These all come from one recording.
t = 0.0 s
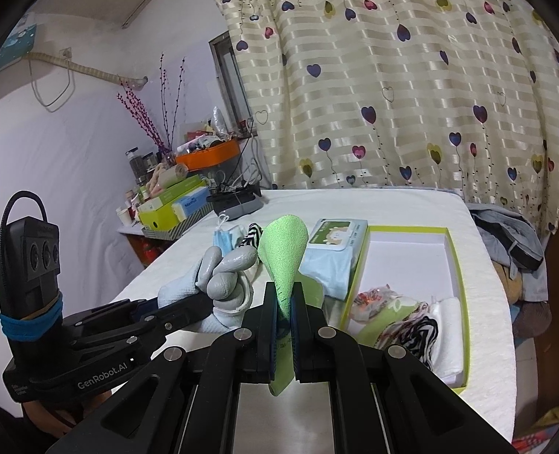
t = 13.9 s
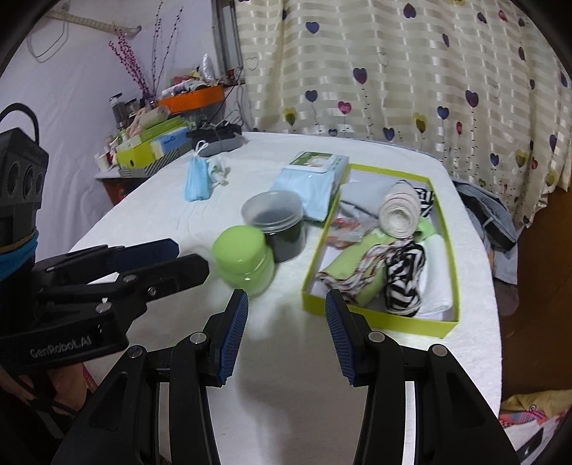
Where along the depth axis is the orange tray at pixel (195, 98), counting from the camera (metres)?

around 0.711 metres

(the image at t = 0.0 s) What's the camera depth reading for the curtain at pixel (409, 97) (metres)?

around 0.549 metres

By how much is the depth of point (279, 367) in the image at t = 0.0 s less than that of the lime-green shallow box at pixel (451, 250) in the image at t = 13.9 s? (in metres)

0.090 metres

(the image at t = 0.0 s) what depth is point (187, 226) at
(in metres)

around 0.724 metres

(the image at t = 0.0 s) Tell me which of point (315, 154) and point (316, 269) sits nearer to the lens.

point (316, 269)

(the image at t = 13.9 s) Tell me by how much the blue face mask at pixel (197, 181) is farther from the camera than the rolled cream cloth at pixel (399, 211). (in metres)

around 0.176 metres

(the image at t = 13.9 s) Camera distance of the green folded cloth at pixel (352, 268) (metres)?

around 0.193 metres

